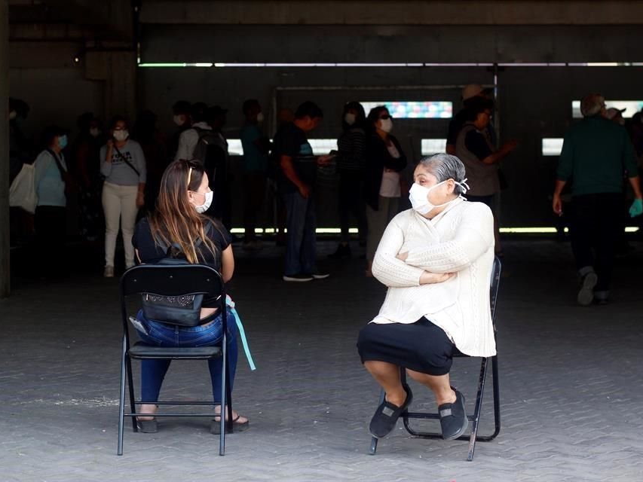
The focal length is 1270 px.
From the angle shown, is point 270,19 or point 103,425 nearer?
point 103,425

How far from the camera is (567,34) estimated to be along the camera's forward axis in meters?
18.5

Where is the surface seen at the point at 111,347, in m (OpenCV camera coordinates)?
(-1.45, 0.73, 8.71)

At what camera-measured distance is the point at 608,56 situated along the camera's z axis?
1850 centimetres

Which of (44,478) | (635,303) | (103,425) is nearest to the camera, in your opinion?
(44,478)

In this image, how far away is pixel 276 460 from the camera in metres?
5.48

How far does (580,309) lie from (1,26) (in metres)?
5.55

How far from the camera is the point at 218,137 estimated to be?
12633 mm

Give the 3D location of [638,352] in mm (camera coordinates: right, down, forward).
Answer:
(2104, 737, 8416)

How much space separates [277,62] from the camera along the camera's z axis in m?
18.6

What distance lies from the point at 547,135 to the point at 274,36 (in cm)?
428

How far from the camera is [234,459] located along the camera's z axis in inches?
217

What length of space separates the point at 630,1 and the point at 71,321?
36.6 ft

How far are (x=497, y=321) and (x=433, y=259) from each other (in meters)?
4.64

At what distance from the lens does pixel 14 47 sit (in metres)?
18.8

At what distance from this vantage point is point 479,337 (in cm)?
555

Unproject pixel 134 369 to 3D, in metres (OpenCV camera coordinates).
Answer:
(-1.17, 0.81, 7.93)

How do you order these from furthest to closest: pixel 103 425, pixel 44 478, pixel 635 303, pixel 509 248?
pixel 509 248
pixel 635 303
pixel 103 425
pixel 44 478

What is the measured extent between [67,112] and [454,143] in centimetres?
865

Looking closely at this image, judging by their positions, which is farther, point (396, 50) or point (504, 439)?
point (396, 50)

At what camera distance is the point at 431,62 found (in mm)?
18482

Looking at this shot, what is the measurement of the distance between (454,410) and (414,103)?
43.7ft

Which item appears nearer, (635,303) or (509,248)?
(635,303)
